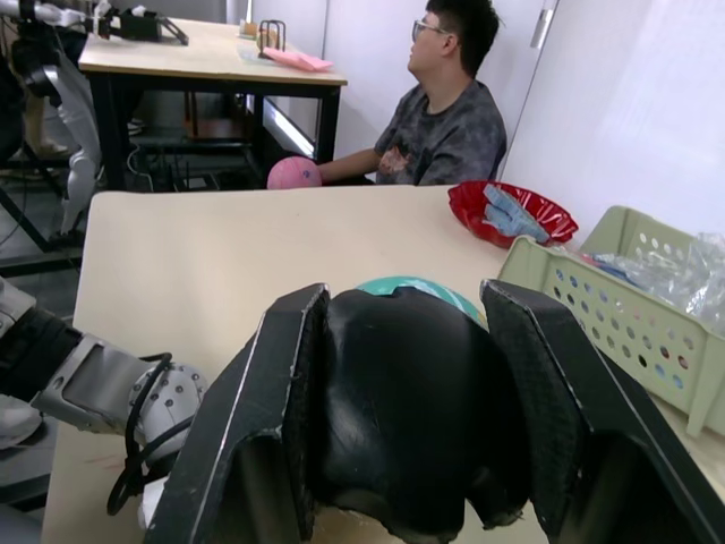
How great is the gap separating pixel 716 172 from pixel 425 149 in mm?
670

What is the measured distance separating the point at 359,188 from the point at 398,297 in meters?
0.821

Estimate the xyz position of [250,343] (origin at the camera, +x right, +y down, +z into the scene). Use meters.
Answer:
(-0.018, 0.012, 0.071)

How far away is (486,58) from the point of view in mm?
1137

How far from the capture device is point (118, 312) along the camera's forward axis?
0.505 metres

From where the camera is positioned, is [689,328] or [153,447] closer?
[153,447]

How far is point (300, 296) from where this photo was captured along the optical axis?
8.7 centimetres

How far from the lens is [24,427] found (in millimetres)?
1046

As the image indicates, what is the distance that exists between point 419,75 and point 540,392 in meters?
1.273

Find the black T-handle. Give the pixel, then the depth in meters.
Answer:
[397,397], 0.071 meters

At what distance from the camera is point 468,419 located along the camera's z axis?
7.1 centimetres

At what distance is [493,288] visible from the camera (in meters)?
0.089

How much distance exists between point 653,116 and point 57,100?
180.9 cm

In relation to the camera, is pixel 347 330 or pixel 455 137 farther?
pixel 455 137

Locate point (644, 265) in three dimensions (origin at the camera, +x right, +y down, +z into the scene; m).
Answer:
(0.402, -0.005, 0.623)

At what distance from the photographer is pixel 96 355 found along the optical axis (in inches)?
12.87

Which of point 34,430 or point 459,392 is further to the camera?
point 34,430

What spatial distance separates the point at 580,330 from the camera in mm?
70
